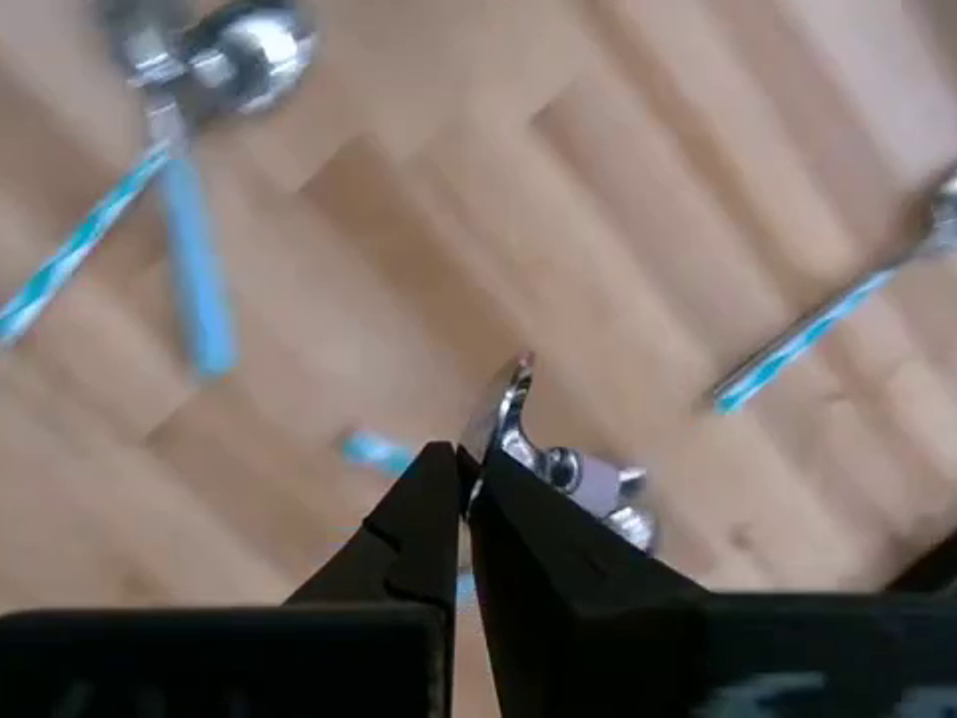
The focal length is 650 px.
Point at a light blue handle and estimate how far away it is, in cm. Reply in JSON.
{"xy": [194, 258], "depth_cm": 27.3}
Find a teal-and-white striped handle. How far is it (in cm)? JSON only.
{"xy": [12, 320], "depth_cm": 26.9}
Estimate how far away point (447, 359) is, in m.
0.300
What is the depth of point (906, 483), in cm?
35.1
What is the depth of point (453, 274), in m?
0.290
